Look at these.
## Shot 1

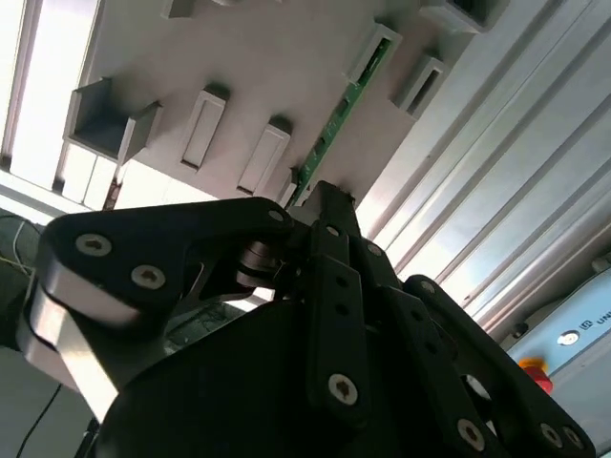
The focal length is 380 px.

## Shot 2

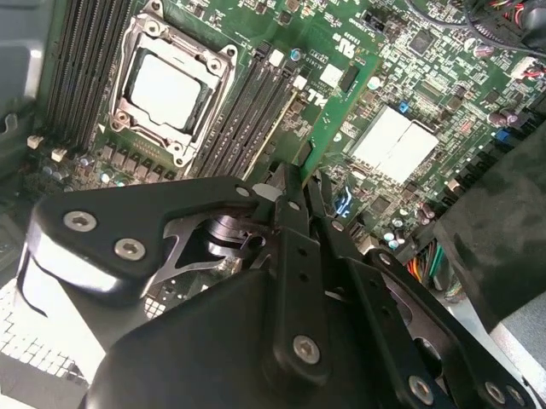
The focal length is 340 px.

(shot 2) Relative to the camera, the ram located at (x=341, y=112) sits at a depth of 15 cm.
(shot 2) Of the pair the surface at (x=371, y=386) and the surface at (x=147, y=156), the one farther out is the surface at (x=147, y=156).
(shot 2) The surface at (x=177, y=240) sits 10 cm from the camera.
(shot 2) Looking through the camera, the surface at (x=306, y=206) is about 15 cm away.
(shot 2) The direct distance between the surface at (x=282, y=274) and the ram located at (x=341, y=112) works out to 10 cm.
